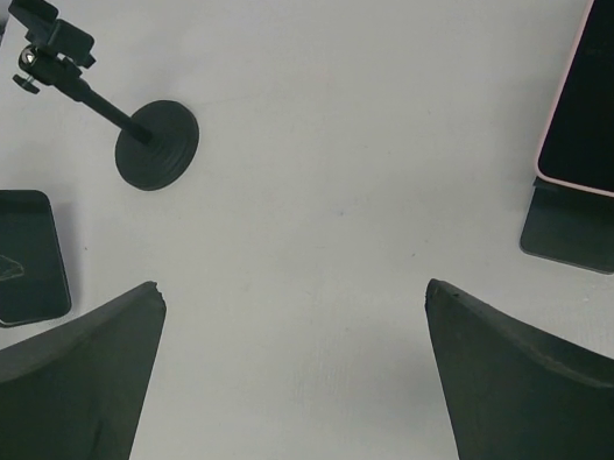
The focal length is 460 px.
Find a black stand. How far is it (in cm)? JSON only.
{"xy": [159, 139], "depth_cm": 52.2}
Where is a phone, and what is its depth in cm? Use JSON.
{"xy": [15, 226], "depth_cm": 50.9}
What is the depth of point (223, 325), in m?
0.441
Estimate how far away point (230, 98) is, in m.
0.518
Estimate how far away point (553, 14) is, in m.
0.400
